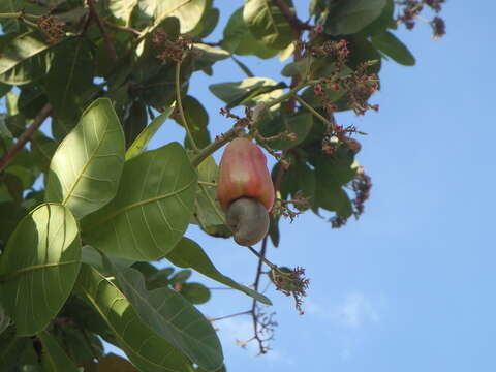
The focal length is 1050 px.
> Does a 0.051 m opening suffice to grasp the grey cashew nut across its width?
Yep
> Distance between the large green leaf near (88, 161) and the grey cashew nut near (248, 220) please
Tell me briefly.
Estimated: 0.143 m.
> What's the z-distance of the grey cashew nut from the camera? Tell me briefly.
The depth is 0.873 m.
